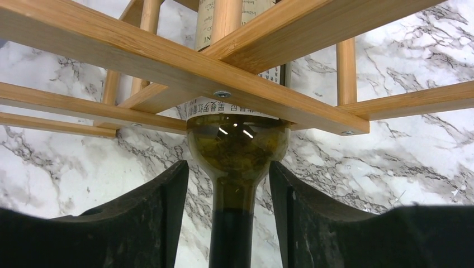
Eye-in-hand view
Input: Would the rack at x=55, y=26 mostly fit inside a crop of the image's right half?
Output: no
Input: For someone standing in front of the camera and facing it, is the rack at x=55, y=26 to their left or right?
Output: right
